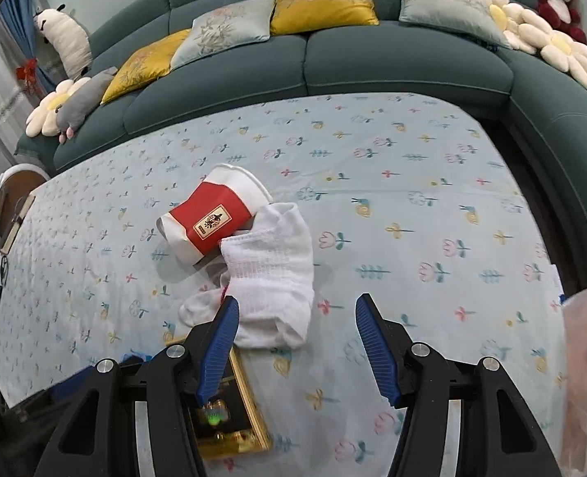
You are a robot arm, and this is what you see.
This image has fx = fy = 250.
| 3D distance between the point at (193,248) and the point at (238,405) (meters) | 0.114 |
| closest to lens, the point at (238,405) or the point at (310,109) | point at (238,405) |
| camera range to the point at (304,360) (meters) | 0.151 |
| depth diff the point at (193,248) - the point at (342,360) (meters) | 0.033 |
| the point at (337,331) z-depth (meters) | 0.157 |
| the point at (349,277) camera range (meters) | 0.175 |
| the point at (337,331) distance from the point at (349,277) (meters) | 0.039 |
